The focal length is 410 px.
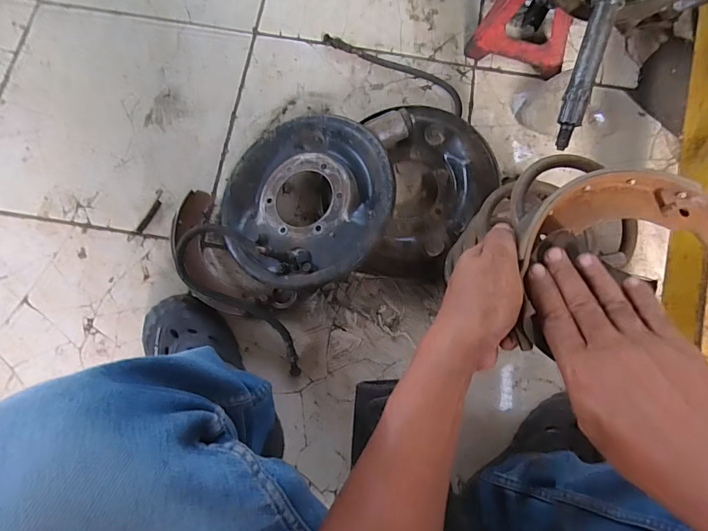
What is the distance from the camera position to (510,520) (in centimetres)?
47.1

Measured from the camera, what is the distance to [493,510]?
488mm

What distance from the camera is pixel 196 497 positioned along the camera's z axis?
0.20 metres

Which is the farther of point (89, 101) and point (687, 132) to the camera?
point (89, 101)

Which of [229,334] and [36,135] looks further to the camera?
[36,135]

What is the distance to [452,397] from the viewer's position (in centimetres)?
27.5

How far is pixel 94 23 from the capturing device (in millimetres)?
734

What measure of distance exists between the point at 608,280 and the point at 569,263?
28 millimetres

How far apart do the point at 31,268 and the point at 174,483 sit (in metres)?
0.62

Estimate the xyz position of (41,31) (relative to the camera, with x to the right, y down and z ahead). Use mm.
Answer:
(-544, -408, 722)

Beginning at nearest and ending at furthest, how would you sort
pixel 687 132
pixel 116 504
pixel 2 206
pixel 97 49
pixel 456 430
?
pixel 116 504 → pixel 456 430 → pixel 687 132 → pixel 2 206 → pixel 97 49

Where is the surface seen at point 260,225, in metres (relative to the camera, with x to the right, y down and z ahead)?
(-0.143, -0.061, 0.636)

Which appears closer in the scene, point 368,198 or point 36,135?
point 368,198

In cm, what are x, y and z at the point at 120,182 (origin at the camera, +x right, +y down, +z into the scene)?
(-38.1, -13.5, 67.6)

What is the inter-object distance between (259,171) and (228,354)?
28.9 cm

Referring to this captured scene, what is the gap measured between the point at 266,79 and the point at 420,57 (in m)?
0.28

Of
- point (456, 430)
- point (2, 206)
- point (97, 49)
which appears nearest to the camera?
point (456, 430)

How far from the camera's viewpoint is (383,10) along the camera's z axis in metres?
0.76

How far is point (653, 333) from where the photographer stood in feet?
0.89

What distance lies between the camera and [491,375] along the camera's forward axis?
2.149 feet

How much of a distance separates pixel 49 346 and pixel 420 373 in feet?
1.99

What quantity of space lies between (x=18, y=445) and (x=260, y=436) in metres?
0.37

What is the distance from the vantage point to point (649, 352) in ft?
0.83
